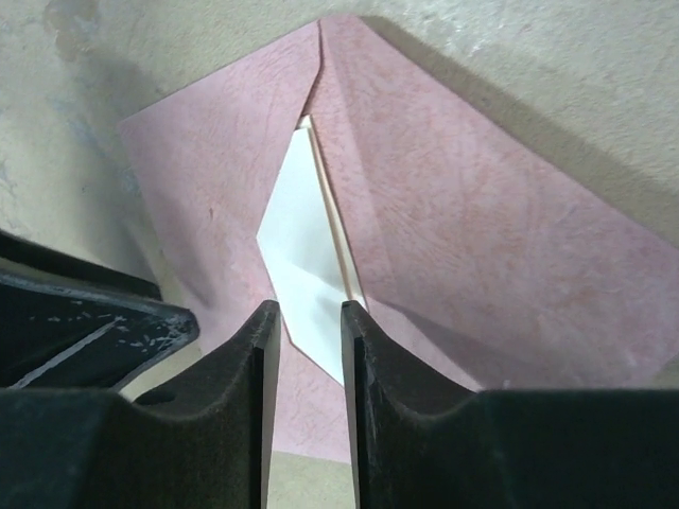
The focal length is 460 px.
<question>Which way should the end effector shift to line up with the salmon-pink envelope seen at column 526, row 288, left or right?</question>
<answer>Right!</answer>
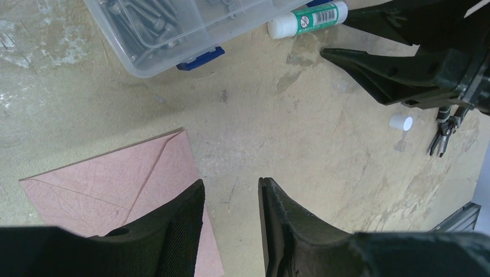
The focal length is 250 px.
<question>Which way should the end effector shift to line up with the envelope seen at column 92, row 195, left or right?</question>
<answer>Left!</answer>
